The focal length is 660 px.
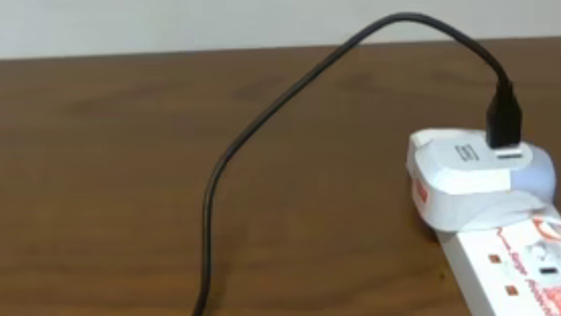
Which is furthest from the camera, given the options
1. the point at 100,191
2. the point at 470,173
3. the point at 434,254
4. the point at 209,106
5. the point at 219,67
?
the point at 219,67

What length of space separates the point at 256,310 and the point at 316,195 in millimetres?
107

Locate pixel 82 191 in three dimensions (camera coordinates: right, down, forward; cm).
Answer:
(-13.1, 2.2, 42.7)

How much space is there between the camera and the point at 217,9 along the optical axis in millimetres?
598

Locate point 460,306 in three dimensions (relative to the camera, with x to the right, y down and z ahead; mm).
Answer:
(91, 75, 337)

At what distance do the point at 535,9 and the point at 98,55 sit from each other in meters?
0.41

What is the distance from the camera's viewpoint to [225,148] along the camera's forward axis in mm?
470

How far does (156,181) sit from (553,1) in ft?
1.36

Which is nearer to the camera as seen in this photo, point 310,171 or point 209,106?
point 310,171

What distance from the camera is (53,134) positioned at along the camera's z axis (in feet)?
1.61

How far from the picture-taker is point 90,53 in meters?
0.61

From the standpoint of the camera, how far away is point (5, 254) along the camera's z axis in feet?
1.23

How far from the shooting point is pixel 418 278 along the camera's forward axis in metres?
0.35

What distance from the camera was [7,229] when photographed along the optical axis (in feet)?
1.29

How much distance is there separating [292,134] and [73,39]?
0.25m

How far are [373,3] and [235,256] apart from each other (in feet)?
1.07

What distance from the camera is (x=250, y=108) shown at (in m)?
0.52

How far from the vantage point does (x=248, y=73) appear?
573mm

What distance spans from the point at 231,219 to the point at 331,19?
0.28m

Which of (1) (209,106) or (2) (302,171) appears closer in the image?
(2) (302,171)

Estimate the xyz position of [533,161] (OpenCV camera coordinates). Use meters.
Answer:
(0.130, 0.001, 0.342)

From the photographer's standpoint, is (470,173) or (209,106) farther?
(209,106)

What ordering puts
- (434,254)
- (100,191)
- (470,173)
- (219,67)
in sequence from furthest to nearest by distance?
1. (219,67)
2. (100,191)
3. (434,254)
4. (470,173)
